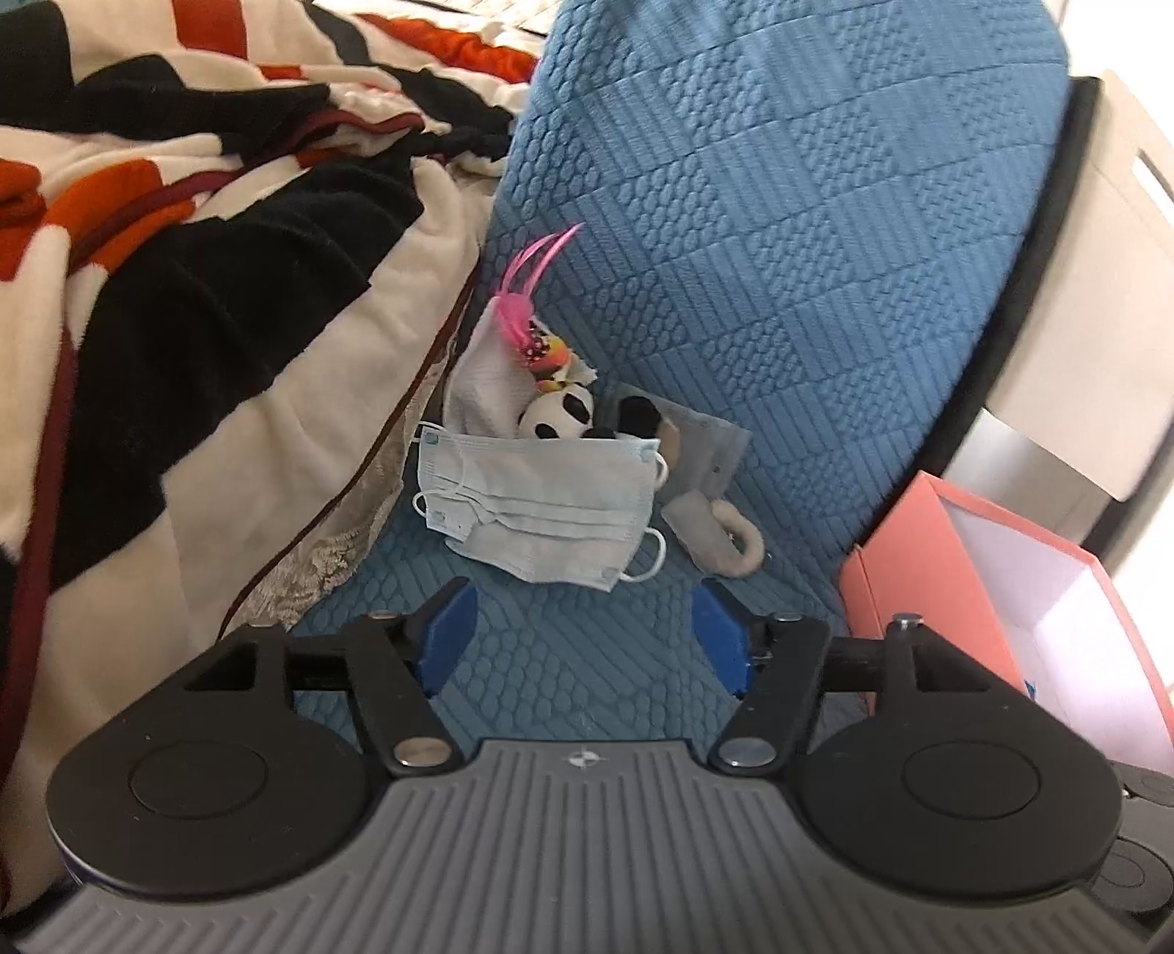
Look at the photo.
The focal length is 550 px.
Q: Would you advise leaving a smaller empty area for the panda plush than for the face mask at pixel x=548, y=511 on a desk?
A: yes
Q: Pushing the pink-rimmed box at pixel x=1004, y=588 from its left side in the image, would it travel toward the edge or the middle of the photo?
A: the edge
Q: Would the panda plush slide through a gap that the face mask only barely fits through?
A: yes
